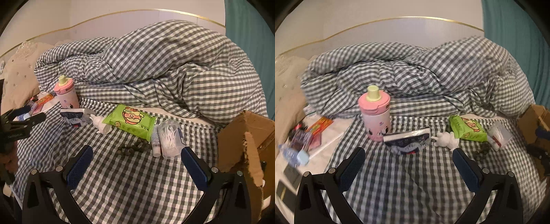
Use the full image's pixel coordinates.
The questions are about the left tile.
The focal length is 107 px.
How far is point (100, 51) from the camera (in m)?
0.433
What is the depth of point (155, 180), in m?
0.206
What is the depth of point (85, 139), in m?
0.291
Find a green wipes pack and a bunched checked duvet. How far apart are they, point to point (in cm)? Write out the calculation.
Green wipes pack: pixel (131, 122), depth ≈ 28.6 cm
Bunched checked duvet: pixel (163, 68), depth ≈ 30.1 cm
Difference across the image ≈ 19.0 cm
Depth difference = 30.1 - 28.6 = 1.5 cm
Distance = sqrt(difference across the image^2 + depth difference^2) = sqrt(19.0^2 + 1.5^2) = 19.1 cm
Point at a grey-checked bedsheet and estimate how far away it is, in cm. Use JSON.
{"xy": [131, 180], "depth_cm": 20.7}
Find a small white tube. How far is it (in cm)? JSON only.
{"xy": [156, 143], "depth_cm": 27.2}
